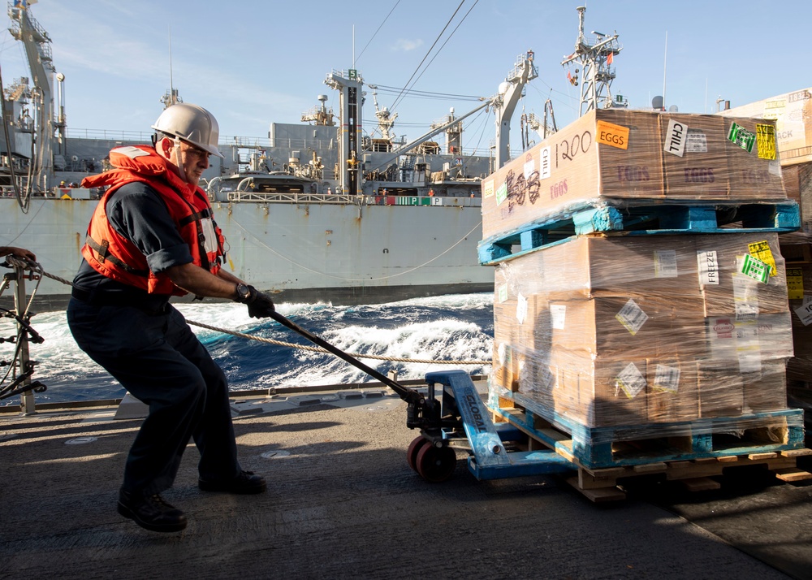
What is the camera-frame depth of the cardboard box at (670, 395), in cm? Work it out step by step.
Opposite edges: (672, 360), (672, 421)
True span across the line of sight ≈ 32.9 cm
Span in pixels = 421 - 360 = 61 px
Focal length ≈ 530 px
Distance from the camera = focal length × true span / span in pixels = 530 × 32.9 / 61 = 285.9 cm
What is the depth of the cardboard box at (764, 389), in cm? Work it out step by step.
Opposite edges: (764, 360), (764, 412)
True span across the line of sight ≈ 29.2 cm
Span in pixels = 412 - 360 = 52 px
Distance from the camera = focal length × true span / span in pixels = 530 × 29.2 / 52 = 297.6 cm
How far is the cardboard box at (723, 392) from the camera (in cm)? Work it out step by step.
Opposite edges: (720, 361), (720, 416)
True span across the line of sight ≈ 30.7 cm
Span in pixels = 416 - 361 = 55 px
Distance from the camera = focal length × true span / span in pixels = 530 × 30.7 / 55 = 295.8 cm
